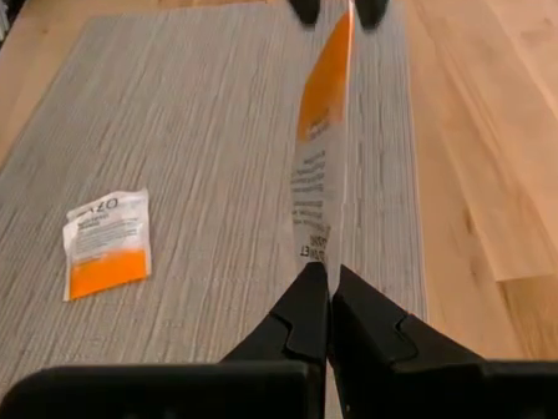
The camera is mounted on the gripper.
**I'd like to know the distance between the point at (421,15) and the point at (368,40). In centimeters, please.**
Somewhere around 6.6 cm.

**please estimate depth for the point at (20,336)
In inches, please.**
Roughly 10.8 in.

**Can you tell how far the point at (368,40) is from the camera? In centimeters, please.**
Close to 39.1 cm.

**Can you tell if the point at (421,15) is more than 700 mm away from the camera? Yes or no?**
No.

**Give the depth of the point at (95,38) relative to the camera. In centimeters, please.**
46.0 cm from the camera.

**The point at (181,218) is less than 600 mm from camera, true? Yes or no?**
Yes.

